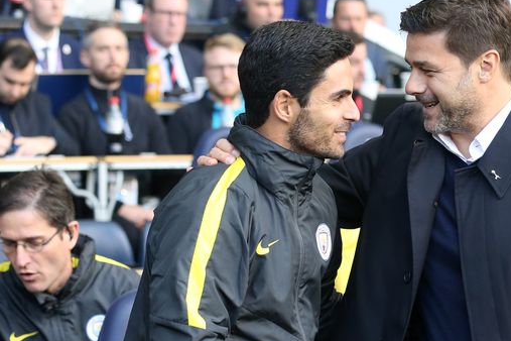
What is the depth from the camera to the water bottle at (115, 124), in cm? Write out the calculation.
Edge pixels: (116, 94), (114, 154)
True size parallel to the image plane ~ 33.6 cm
Size in the image = sqrt((116 - 114)**2 + (154 - 94)**2) = 60 px
Focal length ~ 2510 px
Depth = focal length * true size / size in the image = 2510 * 33.6 / 60 = 1405.6 cm
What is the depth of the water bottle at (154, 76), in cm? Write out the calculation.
Edge pixels: (153, 53), (152, 104)
True size parallel to the image plane ~ 33.4 cm
Size in the image = sqrt((153 - 152)**2 + (104 - 53)**2) = 51 px
Depth = focal length * true size / size in the image = 2510 * 33.4 / 51 = 1643.8 cm
